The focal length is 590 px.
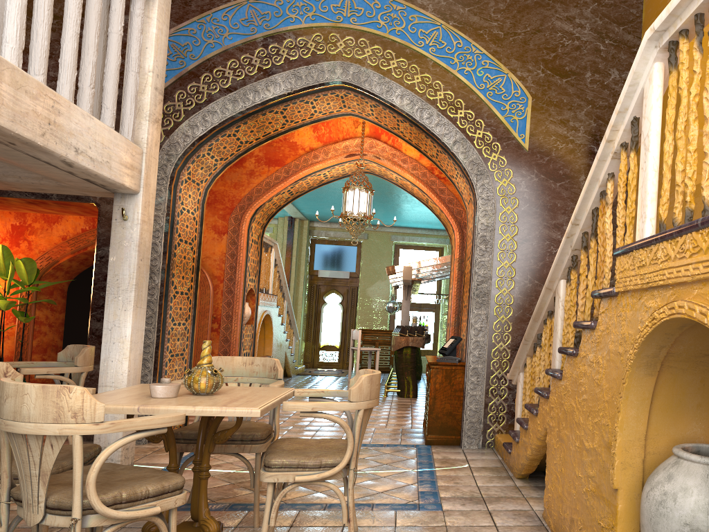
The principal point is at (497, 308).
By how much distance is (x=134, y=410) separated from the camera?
3138 millimetres

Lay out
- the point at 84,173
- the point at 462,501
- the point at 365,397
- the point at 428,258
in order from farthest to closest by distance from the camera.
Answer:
1. the point at 428,258
2. the point at 462,501
3. the point at 84,173
4. the point at 365,397

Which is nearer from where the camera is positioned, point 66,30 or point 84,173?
point 66,30

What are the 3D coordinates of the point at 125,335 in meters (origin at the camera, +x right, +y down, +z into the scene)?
(-3.03, 0.22, 4.82)

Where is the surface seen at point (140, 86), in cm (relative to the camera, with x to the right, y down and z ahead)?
(-298, -183, 488)

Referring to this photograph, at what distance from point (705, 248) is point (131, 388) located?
11.8ft

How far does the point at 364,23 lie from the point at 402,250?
11215 mm

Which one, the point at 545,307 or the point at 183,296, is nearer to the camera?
the point at 545,307

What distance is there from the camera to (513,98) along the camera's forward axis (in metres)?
7.51

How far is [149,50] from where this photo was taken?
4.90 meters

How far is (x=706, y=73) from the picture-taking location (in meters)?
2.59

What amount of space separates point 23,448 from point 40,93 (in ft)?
7.28

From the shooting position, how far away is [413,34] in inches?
289

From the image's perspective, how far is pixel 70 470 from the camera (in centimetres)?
306

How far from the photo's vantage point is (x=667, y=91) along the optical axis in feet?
22.5

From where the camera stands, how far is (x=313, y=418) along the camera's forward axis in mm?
8916

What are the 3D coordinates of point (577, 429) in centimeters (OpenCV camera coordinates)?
(55, 81, 391)

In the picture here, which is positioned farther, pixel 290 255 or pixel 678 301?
pixel 290 255

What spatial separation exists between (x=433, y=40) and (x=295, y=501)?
18.3 feet

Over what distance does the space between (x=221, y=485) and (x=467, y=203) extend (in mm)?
4708

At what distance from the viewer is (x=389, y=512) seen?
4.66 meters

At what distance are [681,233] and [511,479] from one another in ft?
13.1

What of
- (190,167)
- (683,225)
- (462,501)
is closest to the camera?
(683,225)
